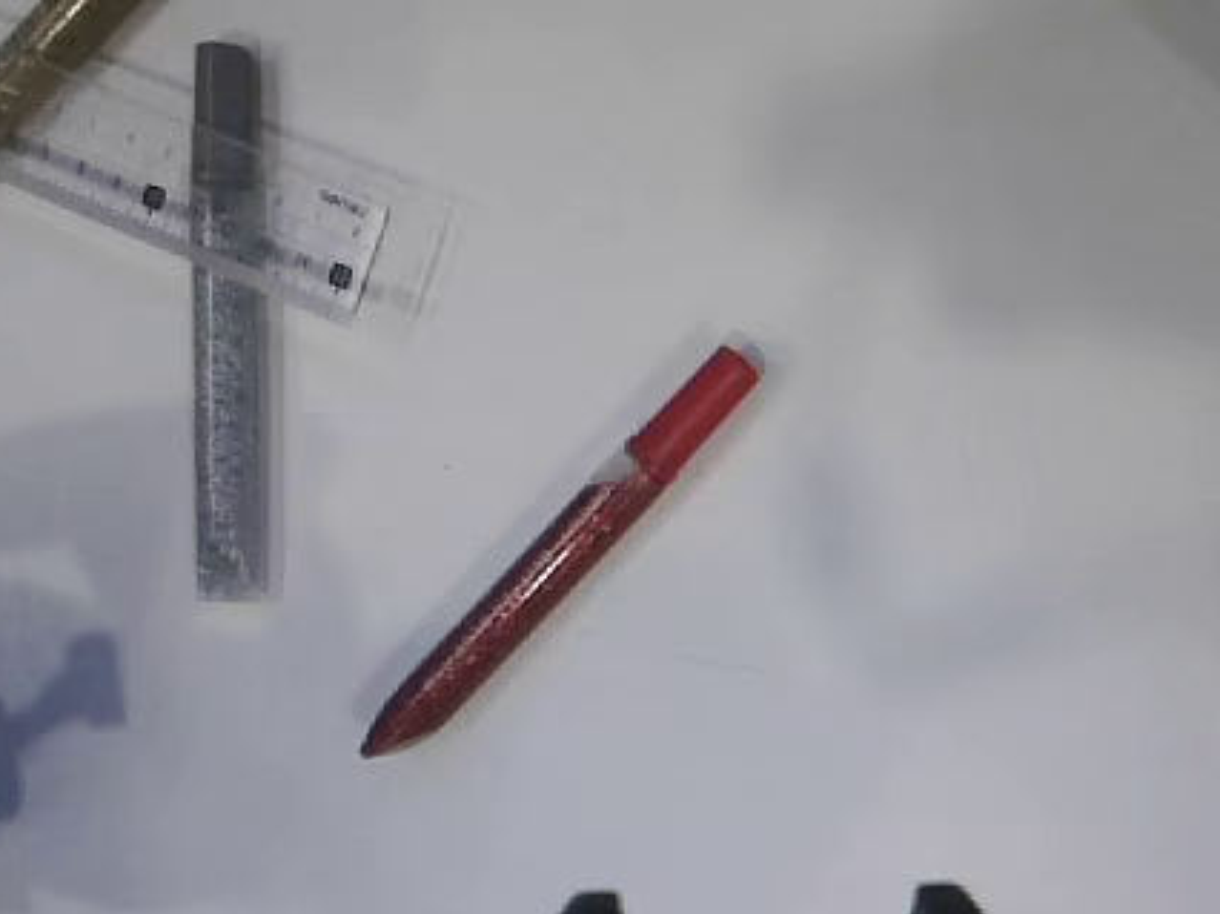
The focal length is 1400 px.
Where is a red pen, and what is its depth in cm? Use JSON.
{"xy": [551, 560], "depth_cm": 32.5}
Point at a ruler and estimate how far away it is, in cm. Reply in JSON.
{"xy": [138, 173], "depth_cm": 34.4}
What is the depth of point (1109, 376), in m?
0.306
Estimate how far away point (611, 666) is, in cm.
33.6
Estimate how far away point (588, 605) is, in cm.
33.5
